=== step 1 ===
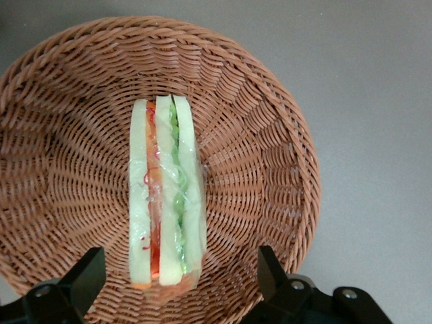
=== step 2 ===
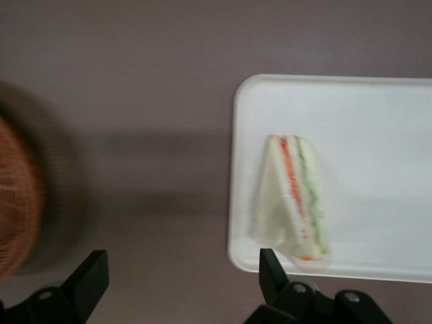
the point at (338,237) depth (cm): 36.2
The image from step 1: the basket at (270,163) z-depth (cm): 25.3
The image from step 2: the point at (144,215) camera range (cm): 37.6
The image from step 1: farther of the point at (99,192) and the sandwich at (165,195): point at (99,192)
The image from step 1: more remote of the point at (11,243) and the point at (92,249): point at (11,243)
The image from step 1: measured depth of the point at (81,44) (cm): 19.5
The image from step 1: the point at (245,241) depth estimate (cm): 27.5
